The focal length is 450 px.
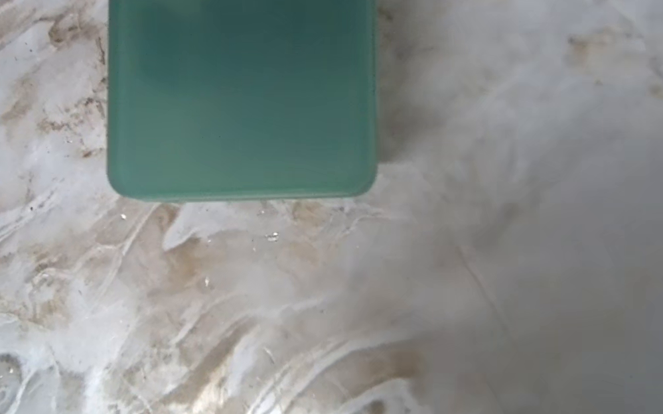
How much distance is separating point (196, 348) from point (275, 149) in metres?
0.082

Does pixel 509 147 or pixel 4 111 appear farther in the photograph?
pixel 4 111

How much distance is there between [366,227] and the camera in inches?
5.72

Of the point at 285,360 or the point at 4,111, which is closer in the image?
the point at 285,360

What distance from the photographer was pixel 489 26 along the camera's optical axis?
0.469 feet

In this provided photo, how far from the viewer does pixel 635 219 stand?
13.2 centimetres

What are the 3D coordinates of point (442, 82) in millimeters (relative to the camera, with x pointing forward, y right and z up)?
(144, 34, 36)

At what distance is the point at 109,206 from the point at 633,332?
0.174 metres

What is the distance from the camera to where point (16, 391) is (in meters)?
0.165

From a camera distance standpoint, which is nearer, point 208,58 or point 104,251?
point 208,58

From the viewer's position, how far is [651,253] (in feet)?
0.430

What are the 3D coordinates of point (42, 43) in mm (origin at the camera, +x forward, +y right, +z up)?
(174, -118, 62)

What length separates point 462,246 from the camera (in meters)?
0.140

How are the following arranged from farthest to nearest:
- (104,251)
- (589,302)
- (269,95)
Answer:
1. (104,251)
2. (589,302)
3. (269,95)

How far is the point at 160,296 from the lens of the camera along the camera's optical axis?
0.157 metres

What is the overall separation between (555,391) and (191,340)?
11.6 cm

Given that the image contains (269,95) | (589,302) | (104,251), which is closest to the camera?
(269,95)

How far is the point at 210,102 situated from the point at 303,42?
0.027m

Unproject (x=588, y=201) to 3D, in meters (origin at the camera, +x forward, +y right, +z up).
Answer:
(0.135, 0.073, 0.001)

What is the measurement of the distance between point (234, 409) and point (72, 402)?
0.216 ft

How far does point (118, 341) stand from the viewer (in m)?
0.158

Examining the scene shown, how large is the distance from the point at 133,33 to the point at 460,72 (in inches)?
3.79

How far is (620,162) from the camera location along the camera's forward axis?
0.134 meters
